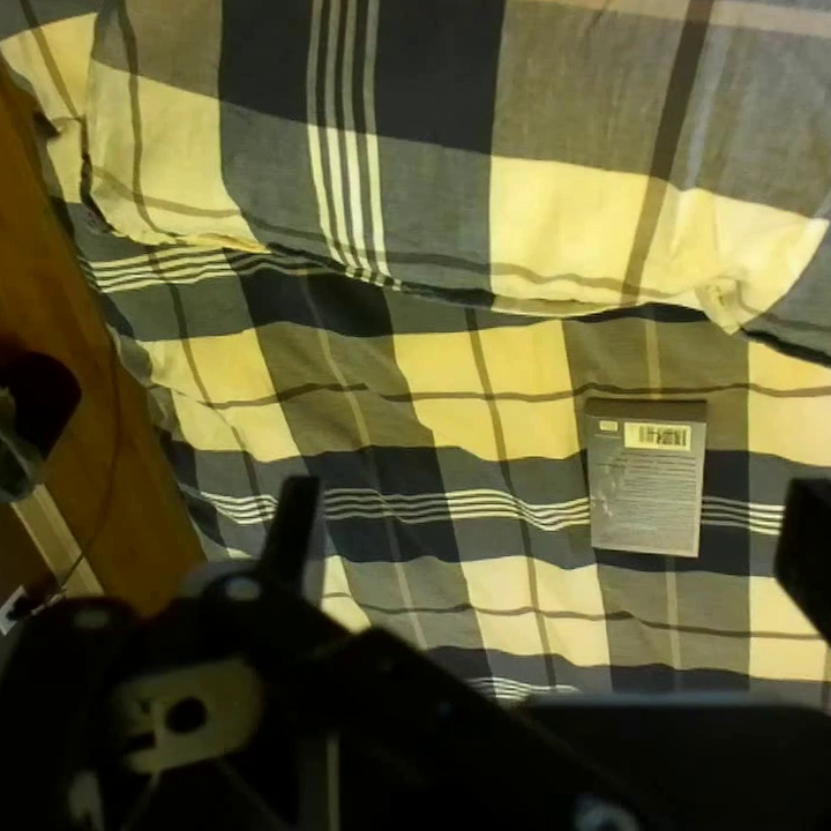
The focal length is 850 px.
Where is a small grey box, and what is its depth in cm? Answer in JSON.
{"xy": [646, 480], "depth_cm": 80.9}
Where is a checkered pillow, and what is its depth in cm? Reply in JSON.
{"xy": [588, 139], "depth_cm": 37.9}
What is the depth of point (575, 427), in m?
0.813
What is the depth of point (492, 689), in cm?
109.7
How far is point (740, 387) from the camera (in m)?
0.748
